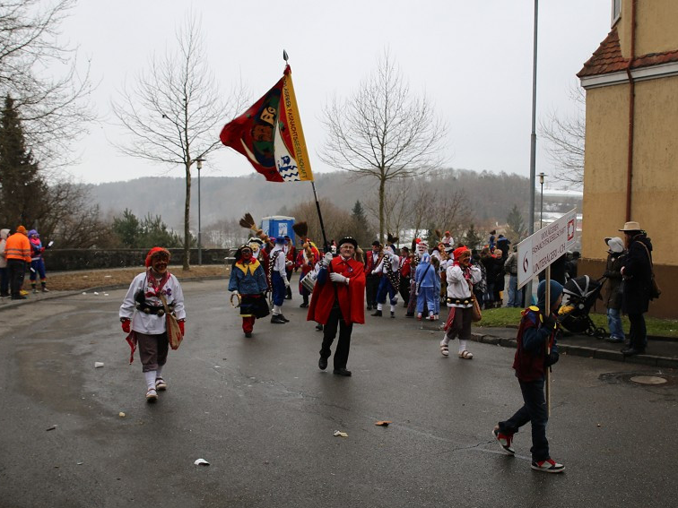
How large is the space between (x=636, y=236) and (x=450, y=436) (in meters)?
5.62

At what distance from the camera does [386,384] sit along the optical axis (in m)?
8.62

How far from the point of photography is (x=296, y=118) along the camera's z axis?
11545mm

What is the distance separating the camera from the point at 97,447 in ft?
19.9

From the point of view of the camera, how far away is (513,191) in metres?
77.1

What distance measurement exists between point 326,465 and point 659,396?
180 inches

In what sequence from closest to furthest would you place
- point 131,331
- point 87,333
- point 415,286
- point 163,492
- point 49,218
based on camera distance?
1. point 163,492
2. point 131,331
3. point 87,333
4. point 415,286
5. point 49,218

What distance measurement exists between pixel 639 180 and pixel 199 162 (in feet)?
81.4

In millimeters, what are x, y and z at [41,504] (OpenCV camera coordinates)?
(-2137, 1811, 4787)

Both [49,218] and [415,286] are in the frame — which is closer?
[415,286]

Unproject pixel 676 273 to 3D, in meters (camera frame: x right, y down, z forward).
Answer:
(6.92, 0.40, 13.00)

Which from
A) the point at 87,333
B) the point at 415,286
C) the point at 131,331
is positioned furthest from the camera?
the point at 415,286

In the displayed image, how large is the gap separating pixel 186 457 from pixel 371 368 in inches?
171

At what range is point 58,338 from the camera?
40.8 ft

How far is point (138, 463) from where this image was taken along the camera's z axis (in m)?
5.62

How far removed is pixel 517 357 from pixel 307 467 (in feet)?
6.66

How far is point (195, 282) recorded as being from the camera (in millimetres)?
27187

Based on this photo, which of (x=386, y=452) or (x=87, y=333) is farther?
(x=87, y=333)

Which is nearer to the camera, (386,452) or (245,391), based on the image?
(386,452)

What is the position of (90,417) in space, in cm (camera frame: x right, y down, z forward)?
(-263, 174, 703)

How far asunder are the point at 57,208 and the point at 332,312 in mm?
30265

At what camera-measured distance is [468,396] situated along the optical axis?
792 centimetres

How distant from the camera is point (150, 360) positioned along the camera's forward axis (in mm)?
7989
